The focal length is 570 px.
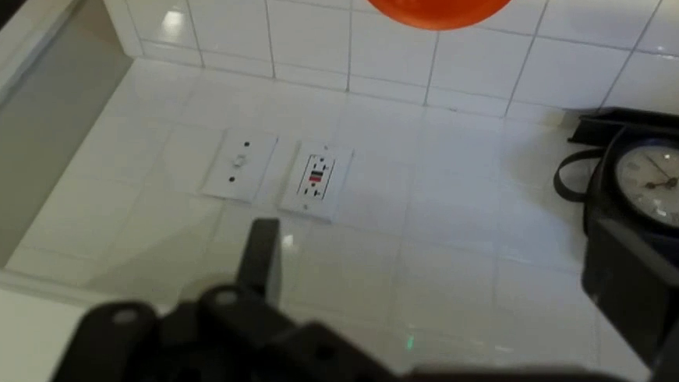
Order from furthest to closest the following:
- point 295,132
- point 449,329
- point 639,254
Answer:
point 295,132 > point 449,329 > point 639,254

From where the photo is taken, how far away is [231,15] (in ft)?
2.542

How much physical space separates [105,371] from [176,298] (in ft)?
1.950

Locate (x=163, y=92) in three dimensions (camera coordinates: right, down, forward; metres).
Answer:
(-0.263, -0.148, 0.843)

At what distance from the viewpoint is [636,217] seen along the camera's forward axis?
67.7 centimetres

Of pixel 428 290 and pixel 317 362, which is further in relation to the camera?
pixel 428 290

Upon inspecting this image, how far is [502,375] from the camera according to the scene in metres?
0.097

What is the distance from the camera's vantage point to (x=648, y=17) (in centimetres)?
64.2

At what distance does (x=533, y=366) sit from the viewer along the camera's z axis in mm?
626

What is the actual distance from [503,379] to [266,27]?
743mm

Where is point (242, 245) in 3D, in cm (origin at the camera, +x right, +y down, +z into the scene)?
(-11.9, 6.7, 69.8)

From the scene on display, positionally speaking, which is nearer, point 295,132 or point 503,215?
point 503,215

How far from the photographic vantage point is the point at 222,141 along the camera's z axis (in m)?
0.789

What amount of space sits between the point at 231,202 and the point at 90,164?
0.207m

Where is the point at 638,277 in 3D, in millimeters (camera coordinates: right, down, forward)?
(70, 20, 135)

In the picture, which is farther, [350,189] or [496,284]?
[350,189]

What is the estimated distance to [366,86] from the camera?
83.1cm

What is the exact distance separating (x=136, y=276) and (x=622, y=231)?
618 millimetres

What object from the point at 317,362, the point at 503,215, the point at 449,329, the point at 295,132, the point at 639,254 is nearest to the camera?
the point at 317,362

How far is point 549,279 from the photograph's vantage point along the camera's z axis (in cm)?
68.6

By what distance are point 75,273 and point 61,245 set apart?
0.046 m

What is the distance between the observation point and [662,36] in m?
0.658

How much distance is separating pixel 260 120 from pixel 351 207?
194 mm
